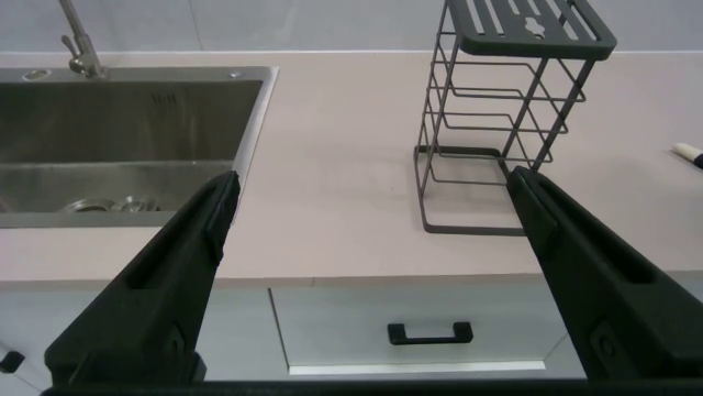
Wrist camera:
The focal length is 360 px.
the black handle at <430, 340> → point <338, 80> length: 45.2 cm
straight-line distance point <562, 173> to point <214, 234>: 47.5 cm
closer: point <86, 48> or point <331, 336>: Point <331, 336>
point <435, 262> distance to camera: 34.6 cm
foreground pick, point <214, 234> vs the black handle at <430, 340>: Point <214, 234>
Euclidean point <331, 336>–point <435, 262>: 16.8 cm
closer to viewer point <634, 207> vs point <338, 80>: Point <634, 207>
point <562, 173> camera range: 45.8 cm
